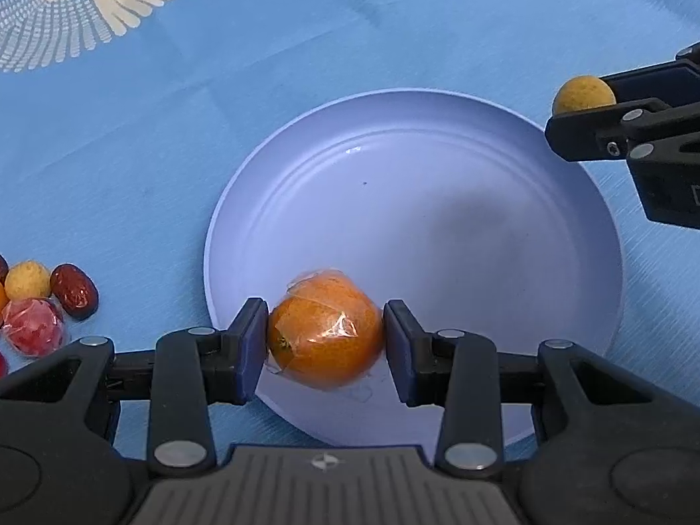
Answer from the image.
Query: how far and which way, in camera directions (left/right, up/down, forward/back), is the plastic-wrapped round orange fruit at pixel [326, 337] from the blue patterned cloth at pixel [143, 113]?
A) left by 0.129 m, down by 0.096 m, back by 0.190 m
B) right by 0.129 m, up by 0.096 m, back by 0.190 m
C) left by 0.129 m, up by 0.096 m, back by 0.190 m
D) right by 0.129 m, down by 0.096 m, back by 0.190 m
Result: D) right by 0.129 m, down by 0.096 m, back by 0.190 m
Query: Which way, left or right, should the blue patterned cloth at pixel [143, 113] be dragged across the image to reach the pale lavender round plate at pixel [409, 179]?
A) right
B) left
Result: A) right
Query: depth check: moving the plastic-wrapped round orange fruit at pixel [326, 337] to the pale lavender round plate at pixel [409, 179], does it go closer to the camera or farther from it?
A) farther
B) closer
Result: A) farther
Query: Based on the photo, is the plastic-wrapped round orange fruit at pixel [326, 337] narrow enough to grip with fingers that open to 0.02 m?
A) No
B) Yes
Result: A) No
